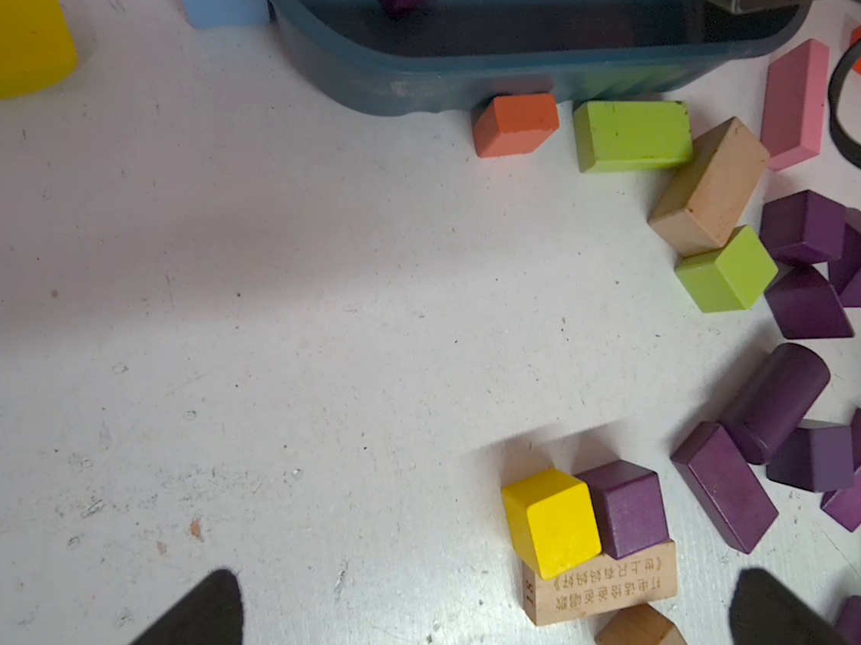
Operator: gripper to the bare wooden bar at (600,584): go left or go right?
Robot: Right.
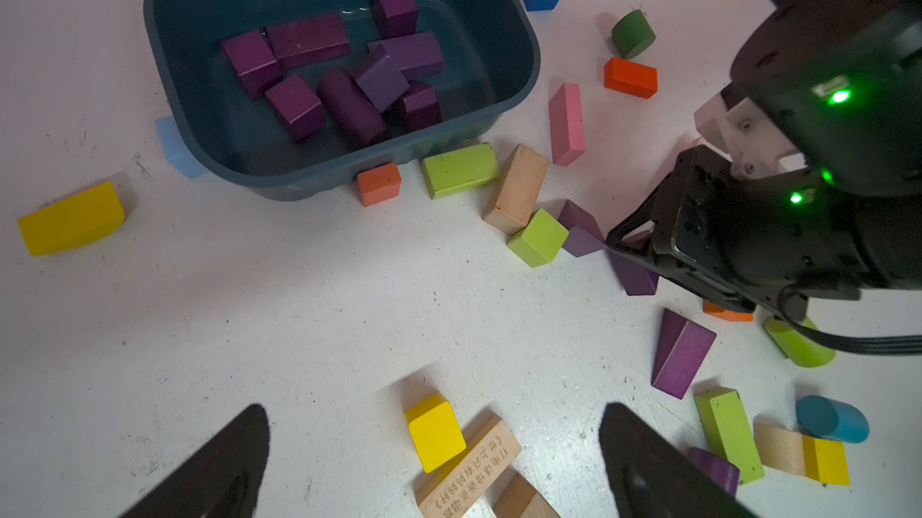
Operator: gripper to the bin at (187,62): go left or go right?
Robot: Left.
